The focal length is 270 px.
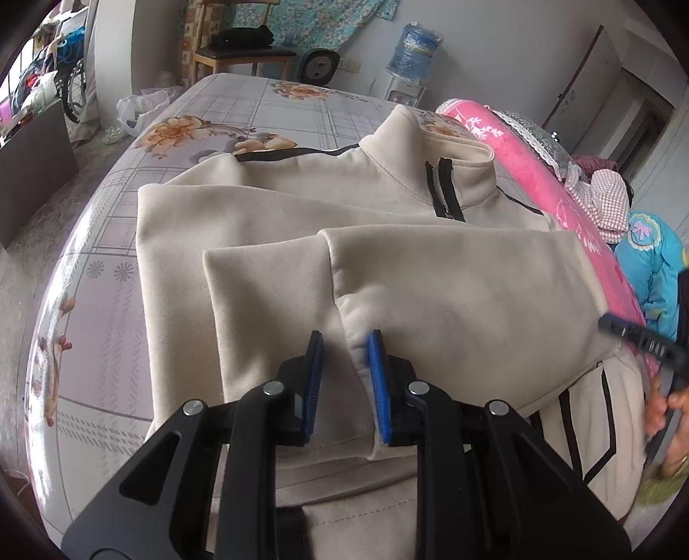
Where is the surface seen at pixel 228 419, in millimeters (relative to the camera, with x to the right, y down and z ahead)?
(-37, 45, 68)

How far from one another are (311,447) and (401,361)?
5.2cm

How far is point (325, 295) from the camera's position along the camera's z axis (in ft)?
0.431

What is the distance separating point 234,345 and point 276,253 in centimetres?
5.4

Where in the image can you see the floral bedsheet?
[241, 116]

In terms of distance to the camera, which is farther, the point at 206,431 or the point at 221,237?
the point at 221,237

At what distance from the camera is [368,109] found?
0.390 m

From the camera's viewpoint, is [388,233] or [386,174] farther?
[386,174]

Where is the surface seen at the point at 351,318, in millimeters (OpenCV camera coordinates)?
(2, 21, 126)

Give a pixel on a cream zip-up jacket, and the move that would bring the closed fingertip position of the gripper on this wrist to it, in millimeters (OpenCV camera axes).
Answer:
(452, 292), offset (73, -23, 41)

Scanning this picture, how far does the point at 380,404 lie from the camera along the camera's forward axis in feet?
0.252

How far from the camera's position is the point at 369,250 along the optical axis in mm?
156

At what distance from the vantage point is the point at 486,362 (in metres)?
0.142

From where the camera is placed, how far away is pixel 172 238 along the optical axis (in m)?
0.132

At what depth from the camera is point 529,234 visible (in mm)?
240

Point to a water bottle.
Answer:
(415, 48)

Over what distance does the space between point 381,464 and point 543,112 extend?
9.115ft

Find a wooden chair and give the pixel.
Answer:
[241,48]

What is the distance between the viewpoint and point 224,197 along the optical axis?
0.496ft

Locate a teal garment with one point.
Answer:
[655, 267]

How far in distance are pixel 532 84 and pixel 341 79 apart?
162.6cm
